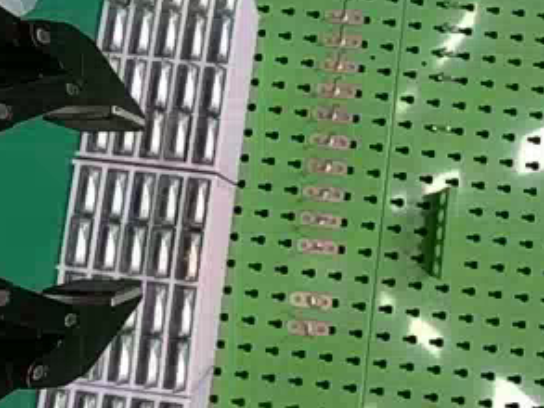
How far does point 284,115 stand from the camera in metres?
0.77

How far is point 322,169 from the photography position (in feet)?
2.48

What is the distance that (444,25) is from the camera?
754 millimetres

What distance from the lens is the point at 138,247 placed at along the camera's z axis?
61.5 centimetres

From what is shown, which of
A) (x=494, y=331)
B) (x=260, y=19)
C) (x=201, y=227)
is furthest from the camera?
(x=260, y=19)

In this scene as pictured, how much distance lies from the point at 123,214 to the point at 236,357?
334 mm

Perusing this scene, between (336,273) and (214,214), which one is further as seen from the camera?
(336,273)

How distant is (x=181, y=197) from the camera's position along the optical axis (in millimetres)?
614

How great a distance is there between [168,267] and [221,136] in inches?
8.41

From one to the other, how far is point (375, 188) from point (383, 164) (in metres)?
0.05

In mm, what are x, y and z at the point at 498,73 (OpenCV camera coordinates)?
(438, -255, 734)

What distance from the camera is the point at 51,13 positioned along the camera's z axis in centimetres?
56.0

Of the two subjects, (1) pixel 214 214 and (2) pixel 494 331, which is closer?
(1) pixel 214 214

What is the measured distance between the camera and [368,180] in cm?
74.6

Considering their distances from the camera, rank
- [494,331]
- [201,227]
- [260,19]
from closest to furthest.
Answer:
[201,227]
[494,331]
[260,19]

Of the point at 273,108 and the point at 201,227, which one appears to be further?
the point at 273,108

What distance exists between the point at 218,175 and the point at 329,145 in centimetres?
23.8

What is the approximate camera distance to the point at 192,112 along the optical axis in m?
0.63

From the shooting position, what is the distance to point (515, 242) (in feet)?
2.32

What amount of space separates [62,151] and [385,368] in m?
0.65

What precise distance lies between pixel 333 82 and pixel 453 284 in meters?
0.45

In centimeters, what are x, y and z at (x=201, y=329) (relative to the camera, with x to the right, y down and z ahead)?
(-10.9, 19.7, 64.1)

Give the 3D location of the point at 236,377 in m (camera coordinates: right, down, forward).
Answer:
(-0.063, 0.319, 0.743)
